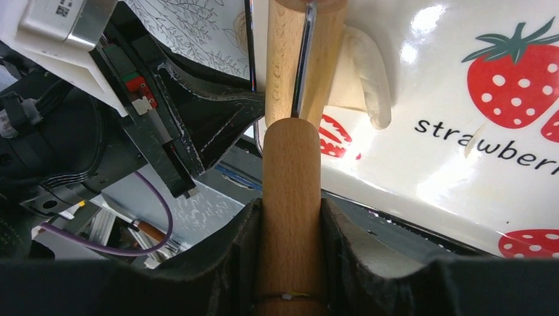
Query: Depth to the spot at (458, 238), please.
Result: The depth is 0.279 m.
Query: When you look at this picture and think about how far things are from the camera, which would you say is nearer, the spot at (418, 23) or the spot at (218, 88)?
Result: The spot at (418, 23) is in front.
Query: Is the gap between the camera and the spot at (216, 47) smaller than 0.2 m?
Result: No.
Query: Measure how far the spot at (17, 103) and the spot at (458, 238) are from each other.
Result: Estimated: 0.334 m.
